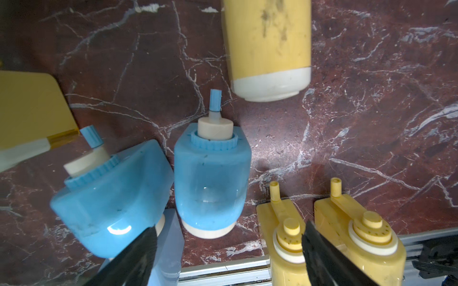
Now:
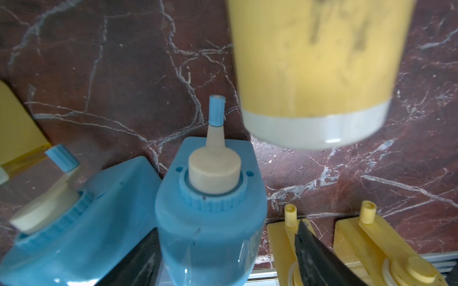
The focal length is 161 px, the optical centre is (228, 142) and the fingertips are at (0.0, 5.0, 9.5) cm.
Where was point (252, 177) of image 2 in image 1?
[241, 140]
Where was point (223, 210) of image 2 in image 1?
[221, 149]
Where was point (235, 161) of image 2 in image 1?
[229, 122]
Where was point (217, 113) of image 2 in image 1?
[215, 101]
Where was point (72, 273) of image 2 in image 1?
[106, 205]
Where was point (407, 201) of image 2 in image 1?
[369, 183]
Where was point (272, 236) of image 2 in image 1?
[260, 213]
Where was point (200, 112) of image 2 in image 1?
[202, 104]
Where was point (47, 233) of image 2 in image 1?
[84, 178]
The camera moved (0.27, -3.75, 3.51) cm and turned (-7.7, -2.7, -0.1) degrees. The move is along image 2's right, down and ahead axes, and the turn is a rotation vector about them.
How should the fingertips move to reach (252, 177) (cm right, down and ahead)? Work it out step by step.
Match in image 1: (241, 140)
Lens distortion: small
Without the rotation = (241, 140) rotated by (7.7, 2.7, 0.1) degrees = (249, 118)
Shift in y = 118 - 177 = -59 px
Pixels from centre = 118 - 142 = -24 px
Depth = (focal length * move down - pixels from centre * move ahead) / shift = (161 * (-3.75) - (-24) * 3.51) / (-59) = (-603.75 - (-84.24)) / (-59) = -519.51 / (-59) = 8.8 cm
Right of the camera = (x - centre x) * depth / focal length = (252 - 228) * 8.8 / 161 = 1.3 cm
Down from the camera = (y - centre y) * depth / focal length = (177 - 142) * 8.8 / 161 = 1.9 cm
Offset = (right, down, depth) - fingertips = (1.3, 1.9, 8.8) - (0.0, 5.0, 9.5) = (1.3, -3.1, -0.7) cm
Would the fingertips close on that exact spot? no
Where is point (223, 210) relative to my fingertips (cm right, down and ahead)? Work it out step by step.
Match in image 1: (221, 149)
Lens distortion: small
Without the rotation = (221, 149) rotated by (7.7, 2.7, 0.1) degrees = (229, 127)
Shift in y = 127 - 210 = -83 px
Pixels from centre = 127 - 142 = -15 px
Depth = (focal length * move down - pixels from centre * move ahead) / shift = (161 * (-3.75) - (-15) * 3.51) / (-83) = (-603.75 - (-52.65)) / (-83) = -551.1 / (-83) = 6.6 cm
Right of the camera ≈ -0.2 cm
Down from the camera ≈ 2.6 cm
Offset = (right, down, depth) - fingertips = (-0.2, 2.6, 6.6) - (0.0, 5.0, 9.5) = (-0.2, -2.4, -2.9) cm
Would the fingertips close on that exact spot? no
